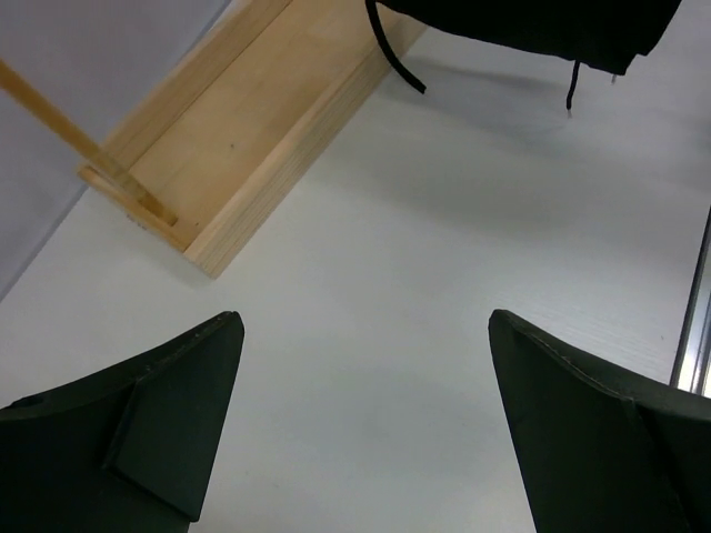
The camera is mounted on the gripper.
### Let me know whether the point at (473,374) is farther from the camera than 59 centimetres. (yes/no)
No.

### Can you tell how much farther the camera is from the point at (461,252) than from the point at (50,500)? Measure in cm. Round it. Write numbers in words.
Thirty-eight centimetres.

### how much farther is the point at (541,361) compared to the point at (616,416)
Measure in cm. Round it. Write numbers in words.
Three centimetres.

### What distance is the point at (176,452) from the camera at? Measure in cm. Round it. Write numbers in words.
Ten centimetres.

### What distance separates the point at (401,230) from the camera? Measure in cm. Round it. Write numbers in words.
Forty-seven centimetres.

